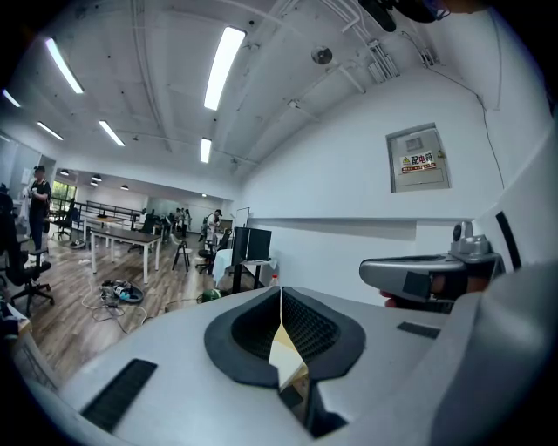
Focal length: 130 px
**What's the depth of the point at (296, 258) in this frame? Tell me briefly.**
I'd estimate 189 cm.

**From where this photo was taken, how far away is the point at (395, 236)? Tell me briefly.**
The camera is 88 cm from the point at (395, 236).

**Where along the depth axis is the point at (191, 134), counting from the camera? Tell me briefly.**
The camera is 279 cm from the point at (191, 134).

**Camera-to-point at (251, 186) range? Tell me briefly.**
Maybe 373 cm.

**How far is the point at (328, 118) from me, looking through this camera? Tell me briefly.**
The camera is 152 cm from the point at (328, 118).

